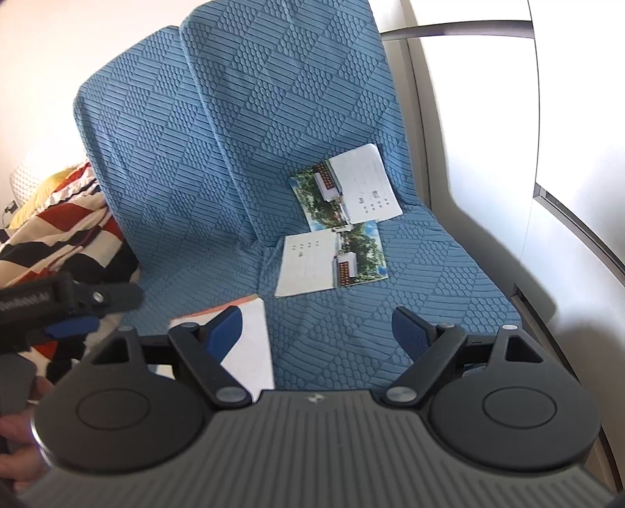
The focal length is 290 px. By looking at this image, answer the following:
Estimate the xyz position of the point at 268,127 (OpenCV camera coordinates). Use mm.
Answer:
(-86, -195, 444)

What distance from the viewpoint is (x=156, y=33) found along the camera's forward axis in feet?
1.17

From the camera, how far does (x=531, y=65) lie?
0.23 m

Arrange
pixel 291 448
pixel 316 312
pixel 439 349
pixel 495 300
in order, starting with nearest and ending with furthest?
pixel 291 448 < pixel 439 349 < pixel 495 300 < pixel 316 312

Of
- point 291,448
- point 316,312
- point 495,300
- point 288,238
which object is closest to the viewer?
point 291,448

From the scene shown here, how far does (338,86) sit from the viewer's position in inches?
16.44

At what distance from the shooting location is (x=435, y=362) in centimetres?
6.8

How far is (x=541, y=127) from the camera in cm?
26.6

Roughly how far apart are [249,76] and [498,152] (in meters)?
0.42

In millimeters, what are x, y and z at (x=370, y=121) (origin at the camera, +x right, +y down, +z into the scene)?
(85, -210, 450)

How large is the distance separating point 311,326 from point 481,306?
0.817 ft

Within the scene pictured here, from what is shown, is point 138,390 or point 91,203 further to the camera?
point 91,203

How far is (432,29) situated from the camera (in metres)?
0.37

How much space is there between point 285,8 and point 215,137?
256 millimetres

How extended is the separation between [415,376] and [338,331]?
0.34 metres

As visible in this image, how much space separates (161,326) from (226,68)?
0.49 m

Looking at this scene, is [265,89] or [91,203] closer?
[265,89]

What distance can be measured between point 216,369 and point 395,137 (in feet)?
1.59

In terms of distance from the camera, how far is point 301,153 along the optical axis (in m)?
0.48

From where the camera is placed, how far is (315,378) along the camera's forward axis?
0.34 meters

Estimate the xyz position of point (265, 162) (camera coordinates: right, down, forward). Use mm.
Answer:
(-95, -143, 480)

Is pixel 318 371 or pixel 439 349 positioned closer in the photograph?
pixel 439 349

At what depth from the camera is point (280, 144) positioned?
0.46 meters
